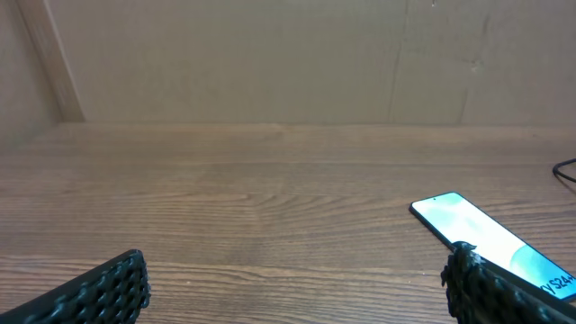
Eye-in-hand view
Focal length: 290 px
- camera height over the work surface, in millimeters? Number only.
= 248
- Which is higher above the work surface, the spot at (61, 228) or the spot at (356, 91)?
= spot at (356, 91)
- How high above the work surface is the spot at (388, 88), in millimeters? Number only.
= 71
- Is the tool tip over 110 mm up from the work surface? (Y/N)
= Y.
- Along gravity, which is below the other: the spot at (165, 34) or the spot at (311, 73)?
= spot at (311, 73)
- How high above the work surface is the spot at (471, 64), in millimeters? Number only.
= 118
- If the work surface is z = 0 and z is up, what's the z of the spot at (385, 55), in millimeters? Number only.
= 135
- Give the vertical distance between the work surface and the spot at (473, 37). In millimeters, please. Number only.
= 166
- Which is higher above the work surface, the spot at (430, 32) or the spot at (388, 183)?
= spot at (430, 32)
